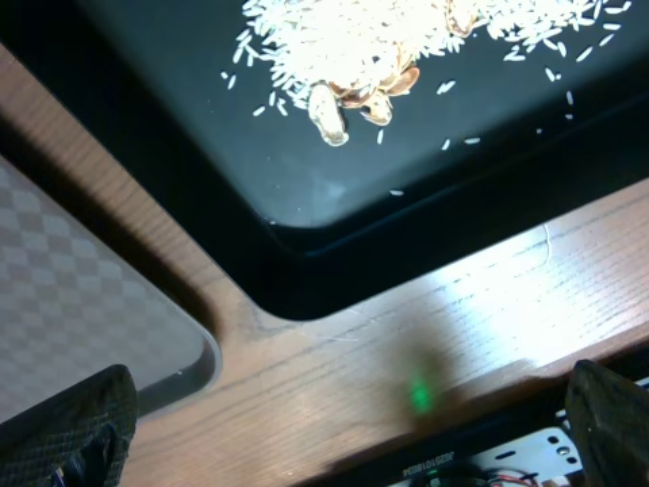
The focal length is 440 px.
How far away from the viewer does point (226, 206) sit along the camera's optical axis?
8.31 inches

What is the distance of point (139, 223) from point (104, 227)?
0.020 m

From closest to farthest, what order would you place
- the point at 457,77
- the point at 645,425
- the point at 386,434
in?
1. the point at 645,425
2. the point at 457,77
3. the point at 386,434

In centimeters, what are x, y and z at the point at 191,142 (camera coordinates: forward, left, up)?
(20.1, 6.0, 4.6)

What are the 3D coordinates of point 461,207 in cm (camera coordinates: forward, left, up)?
(20.2, -6.4, 1.7)

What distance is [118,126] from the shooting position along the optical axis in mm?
171

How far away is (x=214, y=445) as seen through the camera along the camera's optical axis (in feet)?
1.190

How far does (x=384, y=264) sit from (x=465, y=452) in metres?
0.201

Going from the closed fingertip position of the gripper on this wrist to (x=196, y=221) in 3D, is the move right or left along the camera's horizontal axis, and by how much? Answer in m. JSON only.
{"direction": "left", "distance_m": 0.058}

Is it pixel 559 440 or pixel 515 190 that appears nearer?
pixel 515 190

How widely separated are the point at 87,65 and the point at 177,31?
3.6 cm

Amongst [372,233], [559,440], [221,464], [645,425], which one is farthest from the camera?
[221,464]

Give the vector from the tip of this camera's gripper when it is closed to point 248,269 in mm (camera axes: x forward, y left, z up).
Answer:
(114, 39, 22)

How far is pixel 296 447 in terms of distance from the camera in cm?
36.2

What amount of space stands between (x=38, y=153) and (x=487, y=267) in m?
0.236

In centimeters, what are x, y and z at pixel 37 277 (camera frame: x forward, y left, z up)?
(25.6, 16.4, -2.0)

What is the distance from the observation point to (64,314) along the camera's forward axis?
0.897 feet

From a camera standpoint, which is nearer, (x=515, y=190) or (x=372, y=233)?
(x=515, y=190)

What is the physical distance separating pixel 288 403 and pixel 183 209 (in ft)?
0.644

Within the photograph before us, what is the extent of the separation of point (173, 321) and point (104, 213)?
3.19 inches

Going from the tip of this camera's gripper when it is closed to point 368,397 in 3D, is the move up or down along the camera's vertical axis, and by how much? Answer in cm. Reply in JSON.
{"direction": "down", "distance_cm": 7.7}

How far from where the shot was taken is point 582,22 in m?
0.166

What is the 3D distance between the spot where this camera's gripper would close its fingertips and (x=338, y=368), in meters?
0.211

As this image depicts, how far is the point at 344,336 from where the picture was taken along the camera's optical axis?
0.919 ft

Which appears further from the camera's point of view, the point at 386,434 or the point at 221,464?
the point at 221,464

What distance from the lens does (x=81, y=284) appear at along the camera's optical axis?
0.849ft

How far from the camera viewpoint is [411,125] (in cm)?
19.4
